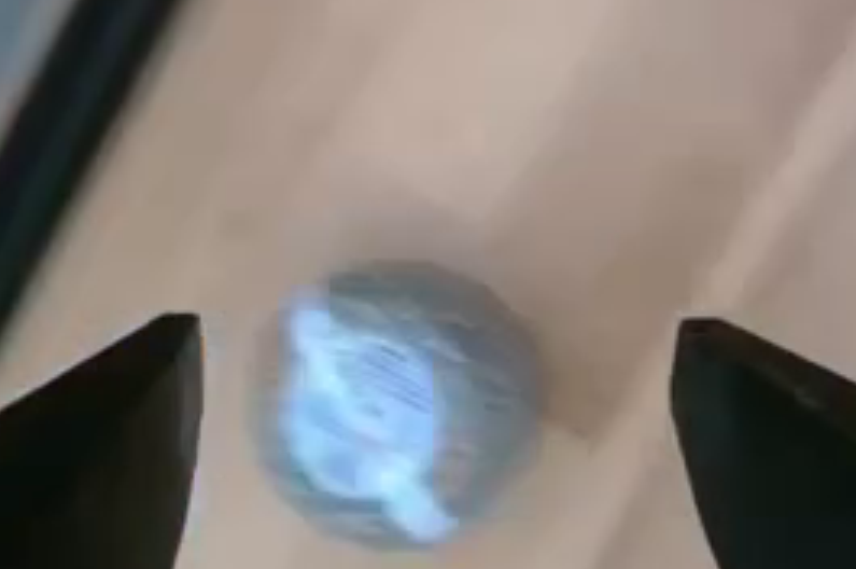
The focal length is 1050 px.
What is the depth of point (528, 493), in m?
0.24
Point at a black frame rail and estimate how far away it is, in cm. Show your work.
Location: (108, 43)
Opposite edges: (64, 22), (144, 65)
Apparent span = √((144 − 64)² + (65 − 22)²) = 91 px
True span ≈ 2.3 cm
Distance from the camera = focal length × true span ÷ apparent span = 1050 × 2.3 ÷ 91 = 26.5 cm
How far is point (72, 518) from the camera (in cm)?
6.9
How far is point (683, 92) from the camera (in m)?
0.23
